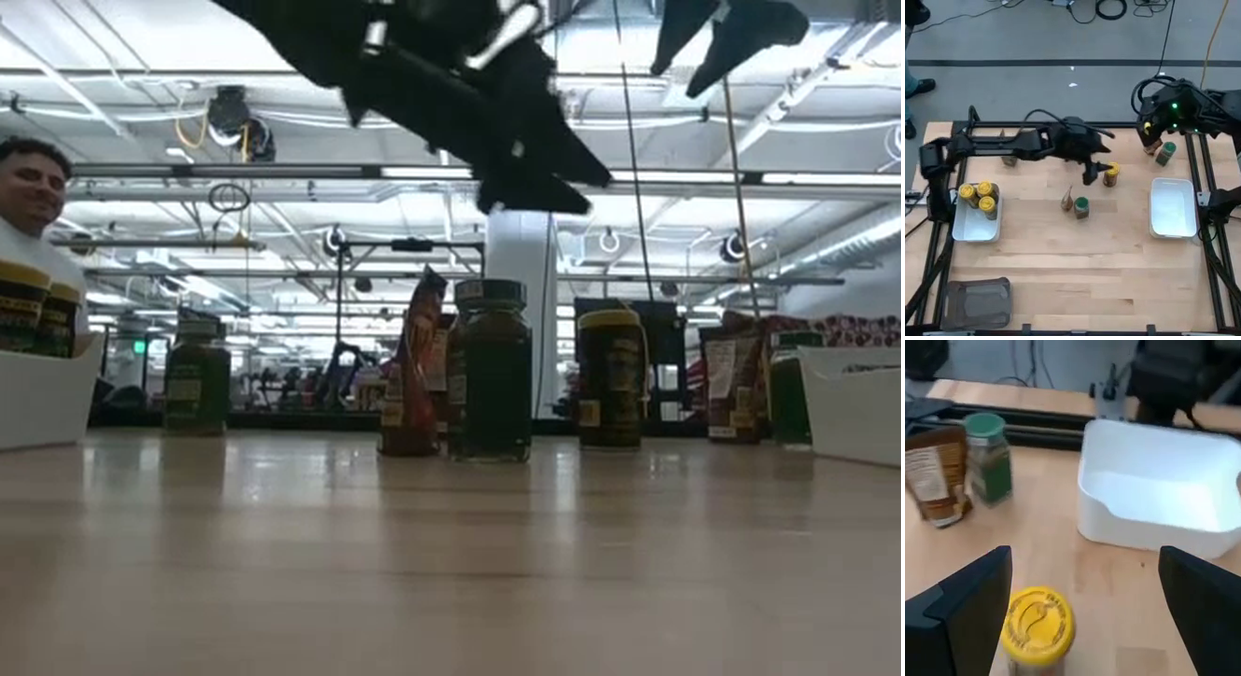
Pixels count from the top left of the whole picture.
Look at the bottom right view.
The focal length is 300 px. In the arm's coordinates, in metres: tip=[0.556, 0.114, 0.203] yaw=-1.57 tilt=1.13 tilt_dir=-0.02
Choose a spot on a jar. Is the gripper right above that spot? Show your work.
Jar: pixel (1035, 626)
Spot straight below the gripper: (1068, 656)
Offset right in the image ≈ -0.020 m
Offset up in the image ≈ 0.017 m
Image right, in the arm's axes = (cos(yaw), sin(yaw)) = (cos(-1.57), sin(-1.57)) = (0.001, -1.000)
Image up, in the arm's axes = (-sin(yaw), cos(yaw)) = (1.000, 0.001)
Move = offset right × image right + offset up × image up = -0.020 × (0.001, -1.000) + 0.017 × (1.000, 0.001) = (0.017, 0.020) m
Goal = tip + move = (0.556, 0.114) + (0.017, 0.020) = (0.573, 0.134) m
Length of the move = √(0.017² + 0.020²) = 0.026 m
Lined up (within 0.02 m)? 0.026 ≥ 0.02, so no
